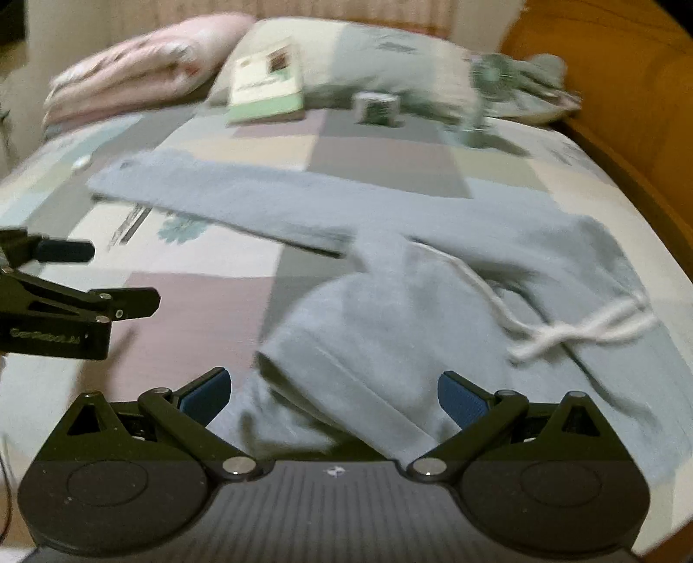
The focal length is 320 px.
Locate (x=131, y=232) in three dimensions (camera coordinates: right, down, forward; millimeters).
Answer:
(-269, -85, 357)

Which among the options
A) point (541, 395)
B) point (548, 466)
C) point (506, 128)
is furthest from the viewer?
point (506, 128)

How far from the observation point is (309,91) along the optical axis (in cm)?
63.1

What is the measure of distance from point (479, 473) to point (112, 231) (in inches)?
18.39

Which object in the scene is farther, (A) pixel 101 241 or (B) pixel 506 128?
(B) pixel 506 128

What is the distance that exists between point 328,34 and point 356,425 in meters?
0.840

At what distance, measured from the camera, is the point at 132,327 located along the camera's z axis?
0.850ft

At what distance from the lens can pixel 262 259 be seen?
32.1cm

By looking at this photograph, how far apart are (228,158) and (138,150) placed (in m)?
0.262

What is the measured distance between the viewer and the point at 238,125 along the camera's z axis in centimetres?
59.2

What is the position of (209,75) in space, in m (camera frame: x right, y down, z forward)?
(-0.377, -0.658, 0.741)

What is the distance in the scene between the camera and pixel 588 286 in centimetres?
26.7

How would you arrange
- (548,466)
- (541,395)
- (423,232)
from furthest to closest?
(423,232) → (541,395) → (548,466)

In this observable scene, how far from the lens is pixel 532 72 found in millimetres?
658

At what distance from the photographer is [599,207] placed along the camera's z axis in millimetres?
446

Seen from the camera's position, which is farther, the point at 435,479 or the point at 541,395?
the point at 541,395

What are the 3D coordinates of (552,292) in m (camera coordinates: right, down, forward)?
(0.197, -0.004, 0.250)

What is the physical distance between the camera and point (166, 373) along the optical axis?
23.2 cm

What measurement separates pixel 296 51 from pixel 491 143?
1.620 ft

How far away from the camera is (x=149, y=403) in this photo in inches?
3.00

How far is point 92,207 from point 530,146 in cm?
90.2

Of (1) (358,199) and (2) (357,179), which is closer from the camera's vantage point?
(1) (358,199)

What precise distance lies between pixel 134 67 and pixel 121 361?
3.165 feet
